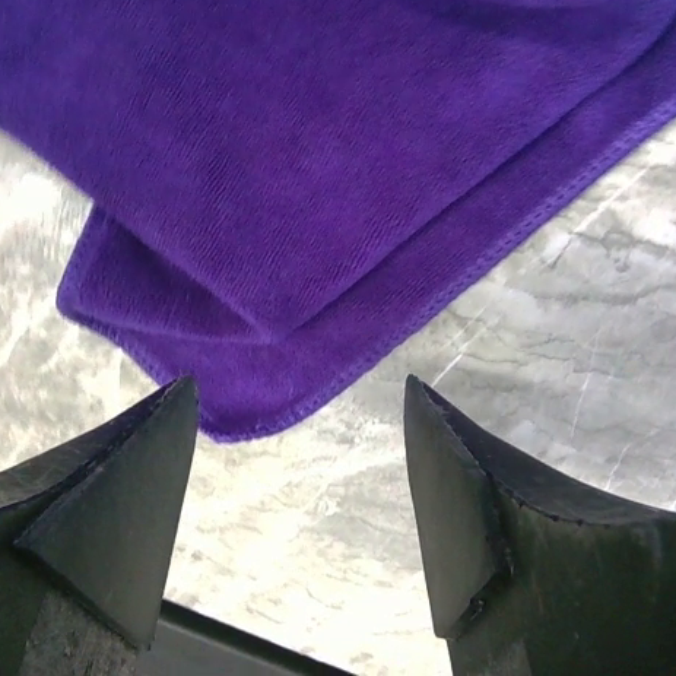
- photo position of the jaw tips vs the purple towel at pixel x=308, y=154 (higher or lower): lower
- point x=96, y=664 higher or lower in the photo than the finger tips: lower
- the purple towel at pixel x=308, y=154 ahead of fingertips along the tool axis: 6.9 centimetres
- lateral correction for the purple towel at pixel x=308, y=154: 0.2 centimetres to the right
